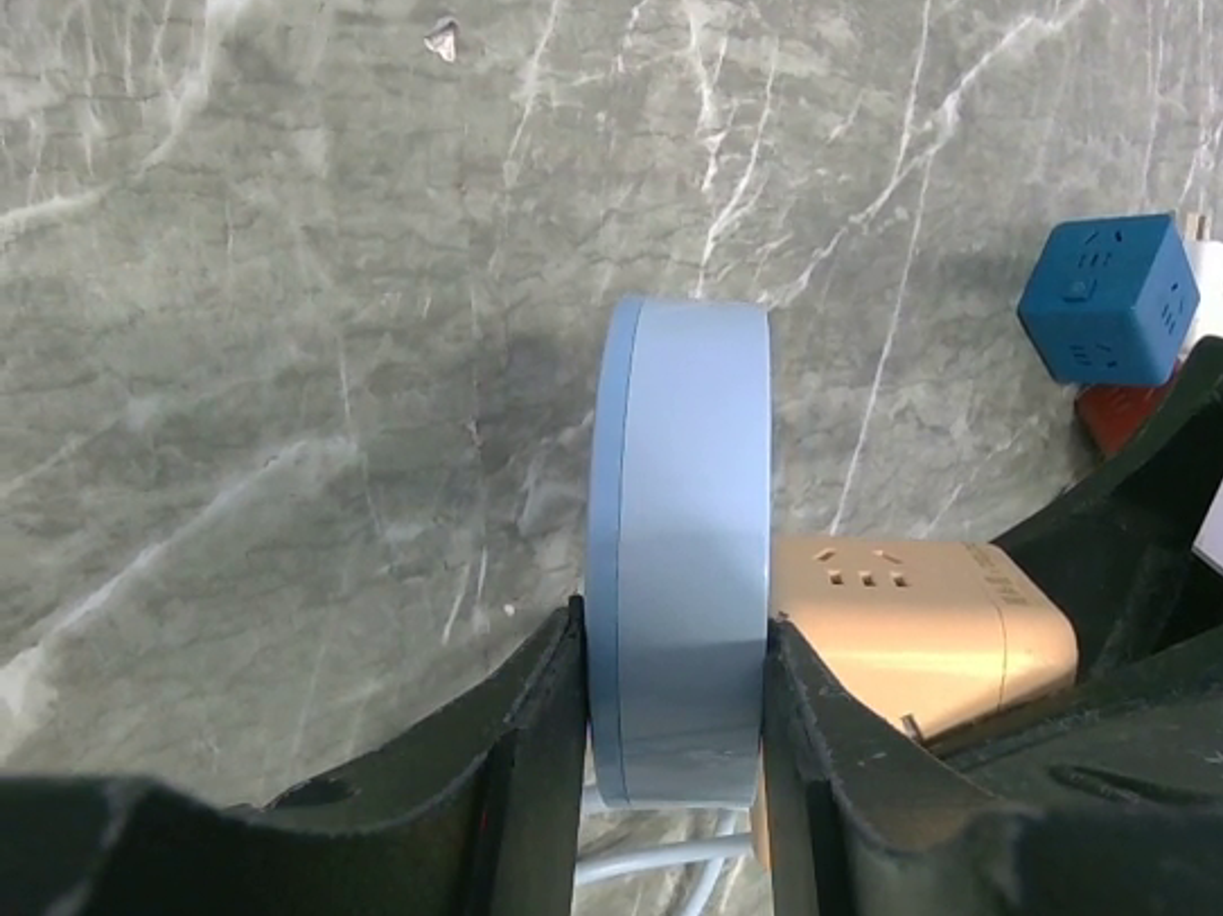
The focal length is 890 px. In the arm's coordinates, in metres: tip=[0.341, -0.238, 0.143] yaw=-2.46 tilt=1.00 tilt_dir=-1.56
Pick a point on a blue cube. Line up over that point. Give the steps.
Blue cube: at (1111, 296)
Where the gripper would land: (373, 536)
Gap right in the picture ~ 0.326 m
Gap up in the picture ~ 0.084 m
Picture right, in the arm's axes = (cos(yaw), sin(yaw)) = (cos(-2.46), sin(-2.46)) = (-0.777, -0.630)
Picture up, in the arm's axes = (-sin(yaw), cos(yaw)) = (0.630, -0.777)
Move = gap right * picture right + gap up * picture up = 0.326 * (-0.777, -0.630) + 0.084 * (0.630, -0.777) = (-0.200, -0.271) m
Target = tip + move = (0.341, -0.238) + (-0.200, -0.271) = (0.141, -0.509) m
Length of the move = sqrt((-0.200)**2 + (-0.271)**2) = 0.337 m
Already lined up (within 0.02 m)? 0.337 >= 0.02, so no
